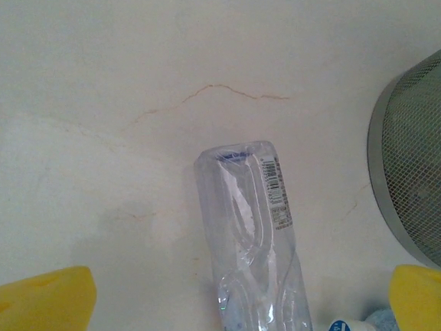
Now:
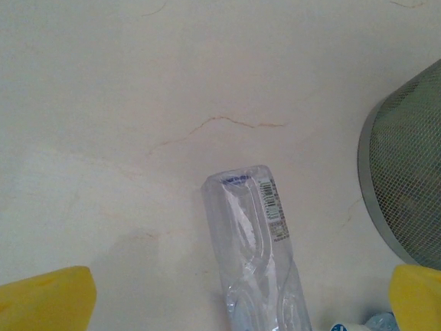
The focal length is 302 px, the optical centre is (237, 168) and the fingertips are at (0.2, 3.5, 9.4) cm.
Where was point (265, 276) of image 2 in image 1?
[264, 269]
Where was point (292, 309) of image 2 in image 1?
[293, 306]
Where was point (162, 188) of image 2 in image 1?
[149, 163]
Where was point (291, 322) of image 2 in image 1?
[291, 321]
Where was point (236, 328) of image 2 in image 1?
[228, 322]
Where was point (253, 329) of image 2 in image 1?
[246, 324]
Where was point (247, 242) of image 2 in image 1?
[245, 228]
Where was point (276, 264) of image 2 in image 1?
[277, 255]
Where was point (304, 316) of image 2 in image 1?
[304, 313]
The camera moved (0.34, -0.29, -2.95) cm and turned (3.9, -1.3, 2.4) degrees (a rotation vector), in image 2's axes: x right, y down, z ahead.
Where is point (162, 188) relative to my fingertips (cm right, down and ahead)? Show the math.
In image 1: (149, 163)
Lens distortion: small
Without the rotation = (149, 163) rotated by (-3.9, 1.3, -2.4) degrees = (157, 187)
Shift in x = 157 - 162 = -5 px, too small to triangulate
Depth ~ 23.8 cm
Right of the camera = (x - centre x) * depth / focal length = (162 - 237) * 23.8 / 302 = -5.9 cm
Down from the camera = (y - centre y) * depth / focal length = (188 - 168) * 23.8 / 302 = 1.6 cm
Offset = (right, down, depth) - fingertips = (-5.9, 1.6, 23.8) - (0.2, 3.5, 9.4) = (-6.1, -1.9, 14.4) cm
Between the fingers? no
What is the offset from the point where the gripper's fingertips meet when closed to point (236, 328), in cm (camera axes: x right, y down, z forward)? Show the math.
In image 1: (228, 322)
Lens distortion: small
Without the rotation = (228, 322) rotated by (-3.9, 1.3, -2.4) degrees = (242, 349)
Shift in y = 349 - 328 = 21 px
Pixels from centre = 349 - 168 = 181 px
Depth = (focal length * move down - pixels from centre * move ahead) / shift = (302 * (-0.29) - 181 * (-2.95)) / 21 = (-87.58 - (-533.95)) / 21 = 446.37 / 21 = 21.3 cm
Right of the camera = (x - centre x) * depth / focal length = (236 - 237) * 21.3 / 302 = -0.1 cm
Down from the camera = (y - centre y) * depth / focal length = (328 - 168) * 21.3 / 302 = 11.3 cm
Offset = (right, down, depth) - fingertips = (-0.1, 11.3, 21.3) - (0.2, 3.5, 9.4) = (-0.3, 7.8, 11.9) cm
Between the fingers? no
